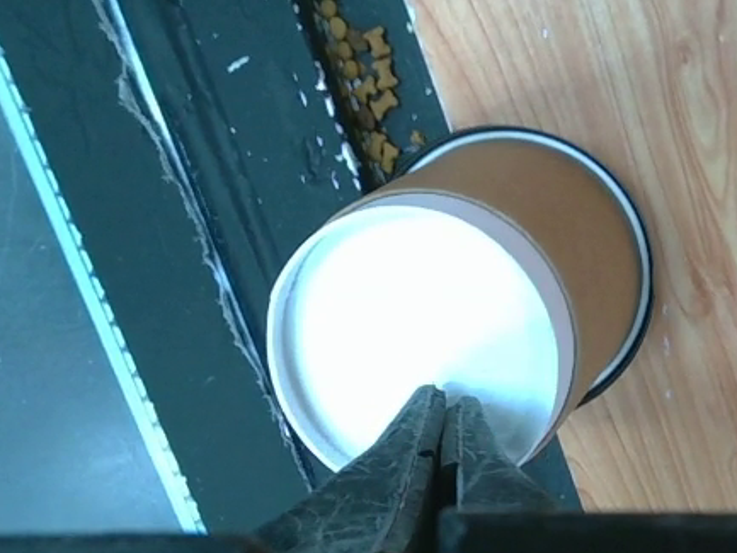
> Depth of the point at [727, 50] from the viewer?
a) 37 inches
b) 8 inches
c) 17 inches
b
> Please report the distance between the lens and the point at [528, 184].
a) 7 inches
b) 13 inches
a
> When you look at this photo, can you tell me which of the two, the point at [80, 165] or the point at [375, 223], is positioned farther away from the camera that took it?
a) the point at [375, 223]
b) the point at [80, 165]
b
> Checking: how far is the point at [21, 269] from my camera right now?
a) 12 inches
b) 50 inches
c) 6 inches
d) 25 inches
a
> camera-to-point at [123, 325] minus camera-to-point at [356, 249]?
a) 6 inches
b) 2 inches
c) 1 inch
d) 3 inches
a
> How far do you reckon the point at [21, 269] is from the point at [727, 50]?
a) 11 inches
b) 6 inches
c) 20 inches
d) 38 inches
a
